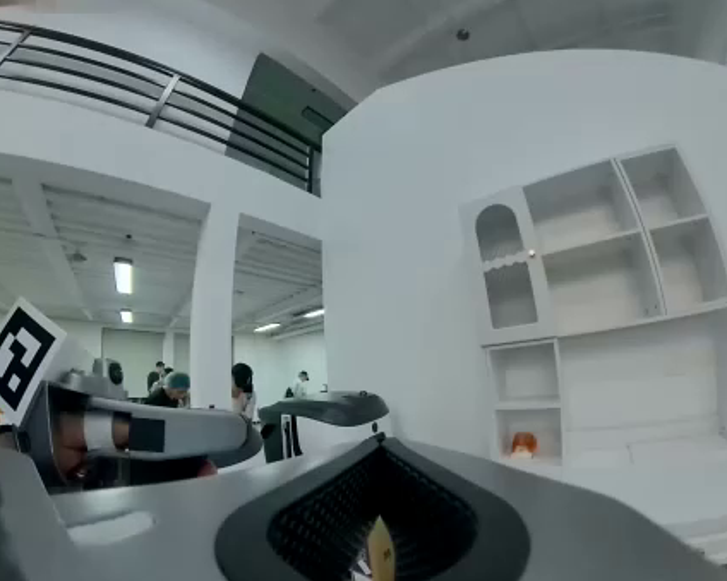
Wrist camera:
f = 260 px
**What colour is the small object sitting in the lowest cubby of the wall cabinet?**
It is orange.

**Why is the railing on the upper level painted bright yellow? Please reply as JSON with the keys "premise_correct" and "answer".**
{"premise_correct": false, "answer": "The railing on the upper level is not bright yellow; it is dark, close to black."}

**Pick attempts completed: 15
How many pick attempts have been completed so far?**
15 pick attempts

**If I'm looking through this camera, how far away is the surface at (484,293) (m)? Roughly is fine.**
About 1.0 m

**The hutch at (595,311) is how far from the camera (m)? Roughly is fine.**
About 0.8 m

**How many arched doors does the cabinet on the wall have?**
Just one

